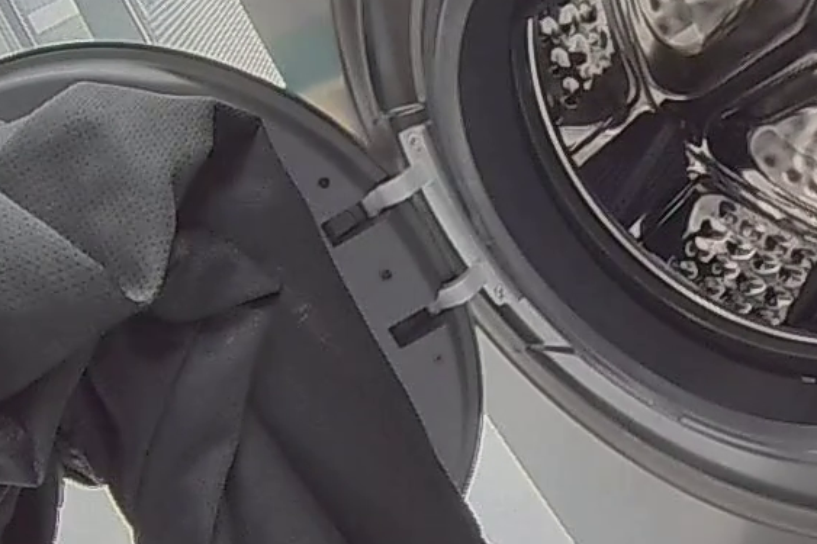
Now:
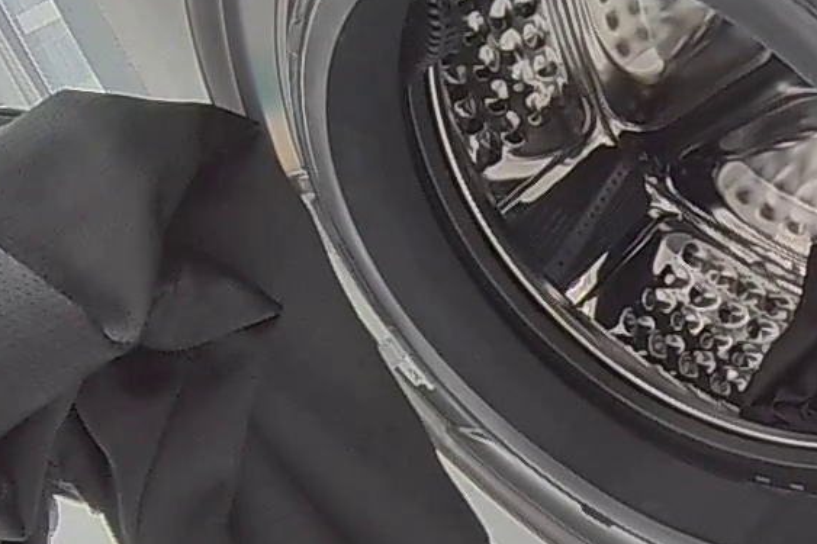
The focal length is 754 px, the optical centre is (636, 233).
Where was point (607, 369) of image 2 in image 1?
[673, 290]
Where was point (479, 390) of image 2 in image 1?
[567, 305]
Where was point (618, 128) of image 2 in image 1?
[660, 97]
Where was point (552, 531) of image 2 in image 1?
[618, 440]
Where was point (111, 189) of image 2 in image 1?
moved
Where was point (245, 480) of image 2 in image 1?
moved
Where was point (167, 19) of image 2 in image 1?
out of view
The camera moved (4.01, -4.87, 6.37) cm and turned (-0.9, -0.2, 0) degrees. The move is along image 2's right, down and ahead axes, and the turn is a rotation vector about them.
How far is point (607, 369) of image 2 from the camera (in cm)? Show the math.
Match in image 1: (673, 290)
Lens distortion: small
With the camera's turn undone = (673, 290) rotated by (0.9, 0.2, 0) degrees = (676, 278)
Parallax in y = 278 - 369 = -91 px
Pixels from centre = 278 - 233 = 45 px
Depth = (focal length × move down - pixels from centre × move ahead) / parallax = (754 × (-4.87) - 45 × 6.37) / (-91) = (-3671.98 - 286.65) / (-91) = -3958.63 / (-91) = 43.5 cm
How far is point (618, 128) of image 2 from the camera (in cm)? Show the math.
Match in image 1: (660, 97)
Lens distortion: small
With the camera's turn undone = (660, 97) rotated by (0.9, 0.2, 0) degrees = (663, 85)
Parallax in x = 663 - 618 = 45 px
Pixels from centre = 663 - 636 = 27 px
Depth = (focal length × move right - pixels from centre × move ahead) / parallax = (754 × 4.01 - 27 × 6.37) / 45 = (3023.54 - 171.99) / 45 = 2851.55 / 45 = 63.4 cm
